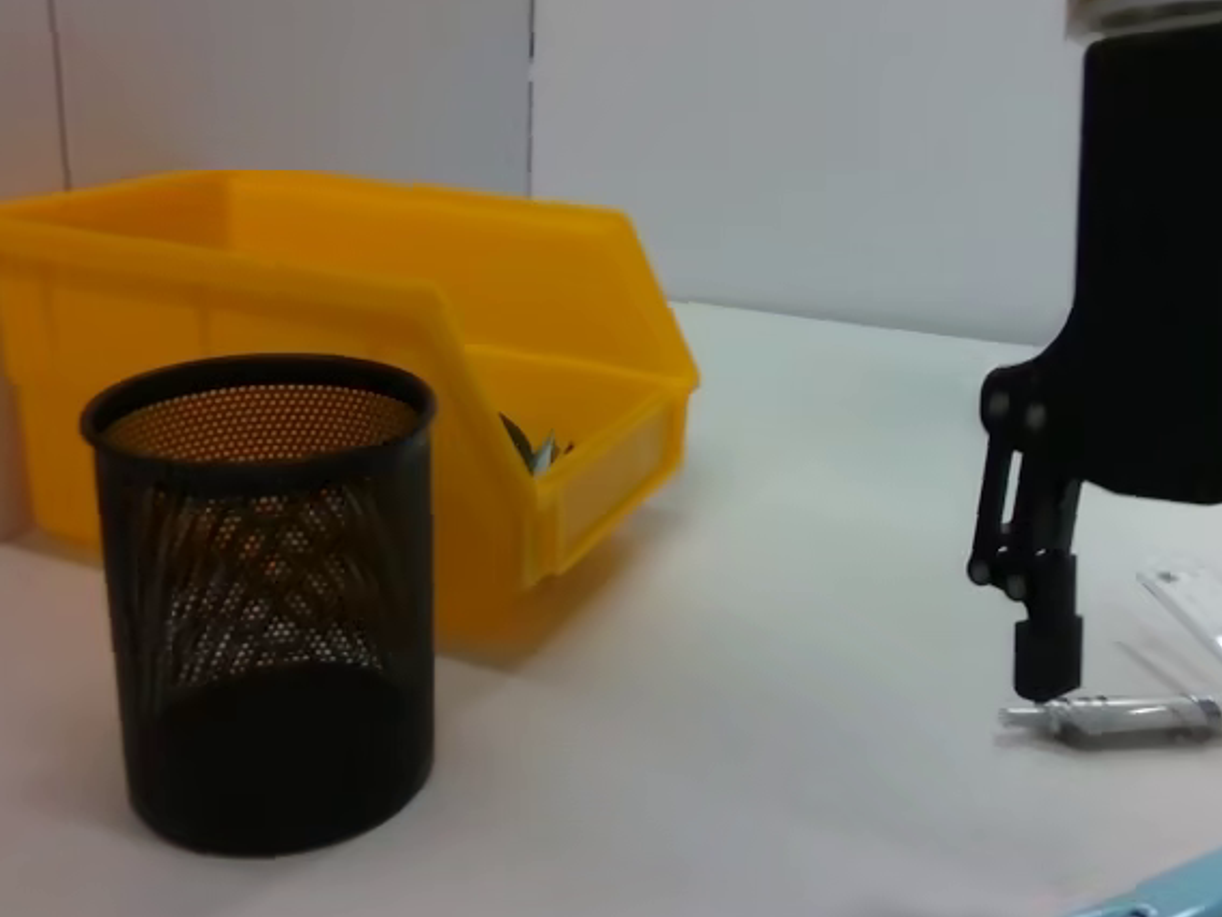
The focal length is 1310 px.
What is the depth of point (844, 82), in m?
0.78
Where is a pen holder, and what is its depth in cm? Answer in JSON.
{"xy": [265, 481], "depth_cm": 28.7}
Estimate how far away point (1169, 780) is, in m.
0.37
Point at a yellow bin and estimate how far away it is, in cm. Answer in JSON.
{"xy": [523, 304], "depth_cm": 51.0}
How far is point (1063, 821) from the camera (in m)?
0.35
